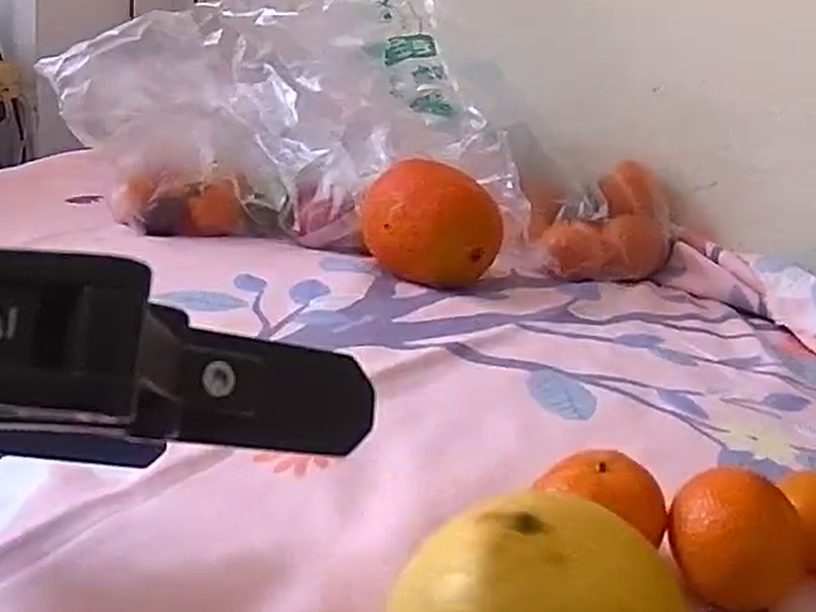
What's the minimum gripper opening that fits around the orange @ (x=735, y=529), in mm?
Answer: To fit around the orange @ (x=735, y=529), the fingers should spread 36 millimetres.
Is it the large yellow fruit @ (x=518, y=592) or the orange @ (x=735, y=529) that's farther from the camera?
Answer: Seen from the camera, of the large yellow fruit @ (x=518, y=592) and the orange @ (x=735, y=529) the further one is the orange.
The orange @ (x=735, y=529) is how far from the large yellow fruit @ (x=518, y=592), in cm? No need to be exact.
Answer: The large yellow fruit @ (x=518, y=592) and the orange @ (x=735, y=529) sit about 11 centimetres from each other.
